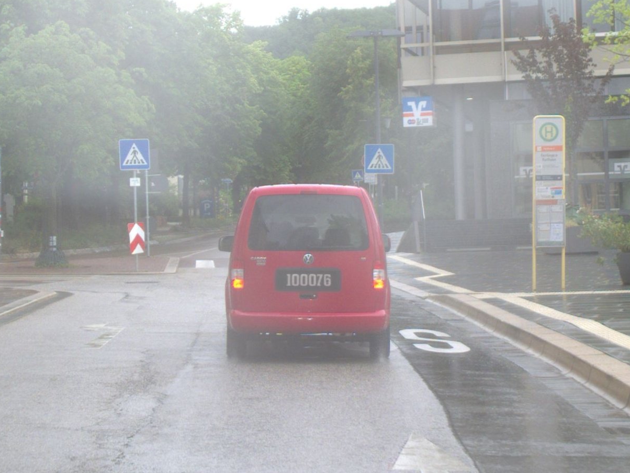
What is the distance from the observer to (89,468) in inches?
421

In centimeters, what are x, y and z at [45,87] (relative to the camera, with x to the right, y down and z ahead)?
(-726, -400, 4814)

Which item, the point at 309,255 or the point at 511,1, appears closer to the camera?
the point at 309,255

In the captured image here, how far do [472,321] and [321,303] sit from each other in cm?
842

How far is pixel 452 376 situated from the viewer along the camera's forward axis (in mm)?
17953

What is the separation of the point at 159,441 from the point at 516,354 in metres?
8.80

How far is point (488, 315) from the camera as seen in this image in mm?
25810

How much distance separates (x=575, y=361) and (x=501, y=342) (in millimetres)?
3529

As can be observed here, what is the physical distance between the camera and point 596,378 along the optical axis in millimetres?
16765

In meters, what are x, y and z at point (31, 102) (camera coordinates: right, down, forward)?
(-7.06, -3.29, 44.33)

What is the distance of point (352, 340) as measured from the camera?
60.4ft

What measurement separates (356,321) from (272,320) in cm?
83

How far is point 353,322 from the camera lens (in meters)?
17.8

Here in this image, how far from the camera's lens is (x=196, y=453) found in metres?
11.3

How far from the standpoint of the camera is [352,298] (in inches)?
704

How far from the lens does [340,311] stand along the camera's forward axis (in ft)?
58.7

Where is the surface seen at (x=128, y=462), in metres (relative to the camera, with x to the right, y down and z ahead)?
(-1.15, 1.39, 11.09)

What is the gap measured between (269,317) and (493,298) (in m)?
10.7

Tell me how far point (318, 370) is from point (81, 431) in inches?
211
